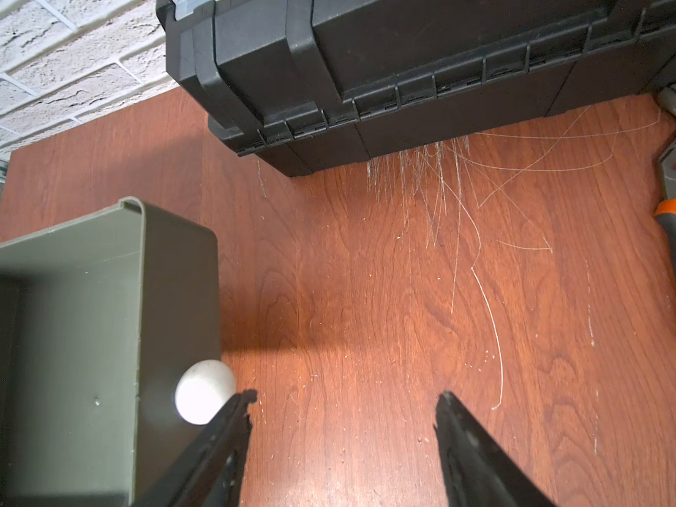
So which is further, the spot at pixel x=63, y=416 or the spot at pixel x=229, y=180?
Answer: The spot at pixel x=229, y=180 is more distant.
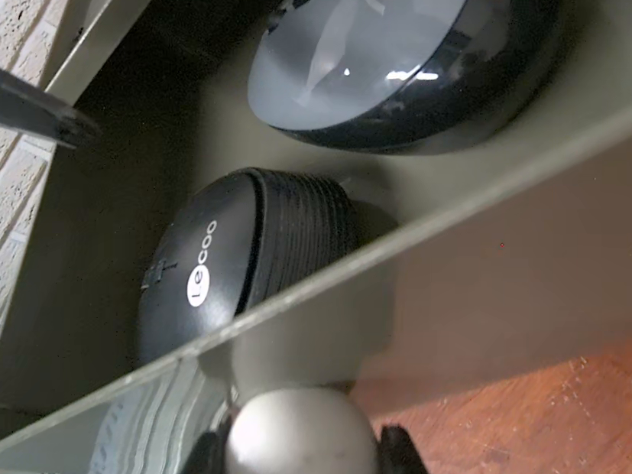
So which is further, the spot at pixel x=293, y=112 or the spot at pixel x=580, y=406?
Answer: The spot at pixel x=580, y=406 is more distant.
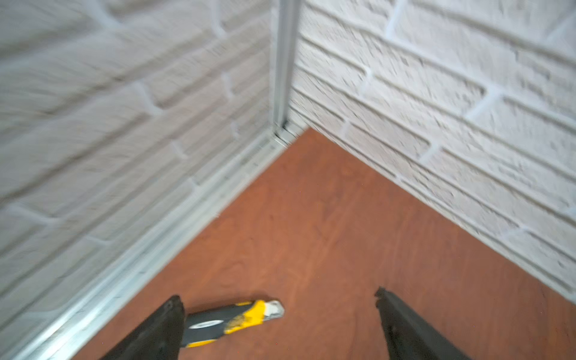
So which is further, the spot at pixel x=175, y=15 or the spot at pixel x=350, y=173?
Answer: The spot at pixel x=350, y=173 is more distant.
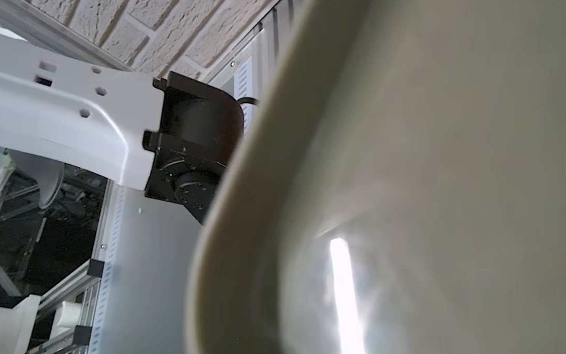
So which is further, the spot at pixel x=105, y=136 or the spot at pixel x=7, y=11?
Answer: The spot at pixel x=7, y=11 is more distant.
